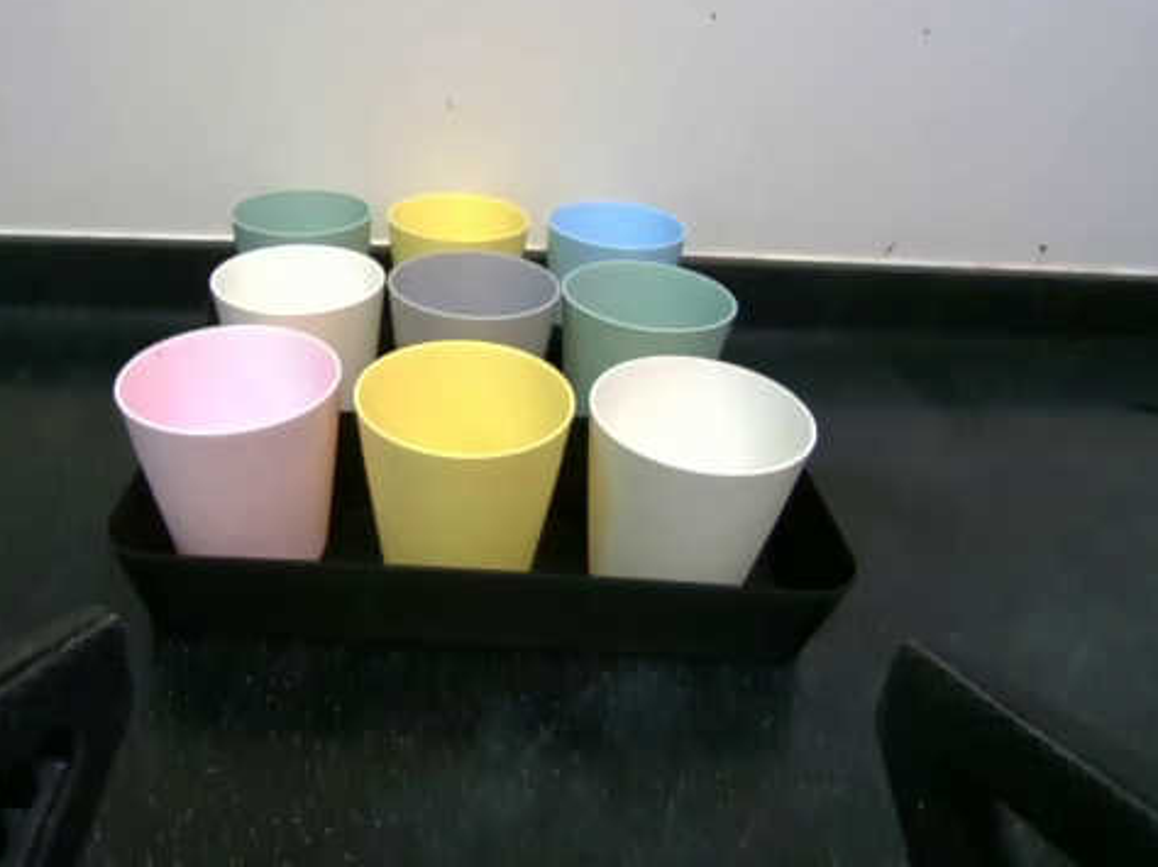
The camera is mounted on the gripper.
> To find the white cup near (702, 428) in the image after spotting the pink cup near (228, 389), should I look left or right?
right
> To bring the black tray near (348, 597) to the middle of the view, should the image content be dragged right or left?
right
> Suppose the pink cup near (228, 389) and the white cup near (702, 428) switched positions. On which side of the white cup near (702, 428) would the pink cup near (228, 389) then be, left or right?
right
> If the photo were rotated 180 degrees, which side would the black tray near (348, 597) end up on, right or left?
right
